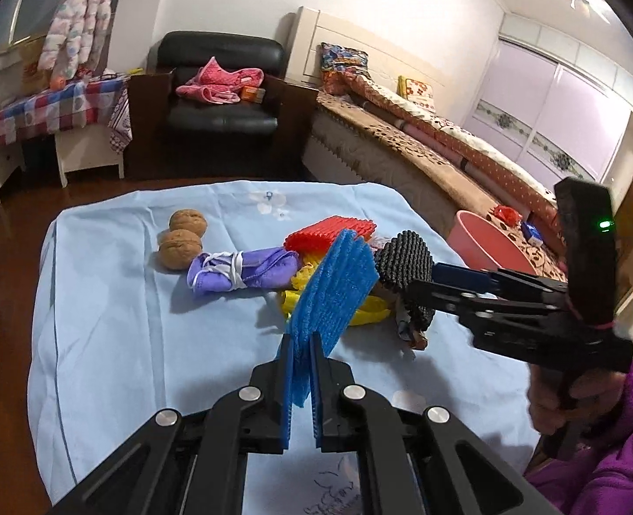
Find the bed. Give the pixel, then the depth in centimeters.
(436, 143), 101.7 centimetres
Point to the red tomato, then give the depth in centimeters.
I can't spot any red tomato.
